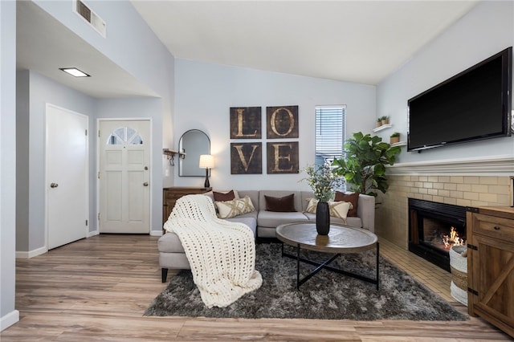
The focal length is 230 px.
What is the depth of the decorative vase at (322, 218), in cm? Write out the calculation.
Edge pixels: (323, 201), (322, 235)
Actual size ≈ 34.9 cm
Size in pixels = √((323 − 322)² + (235 − 201)²) = 34 px
Distance = focal length × actual size / size in pixels = 230 × 34.9 / 34 = 236.1 cm
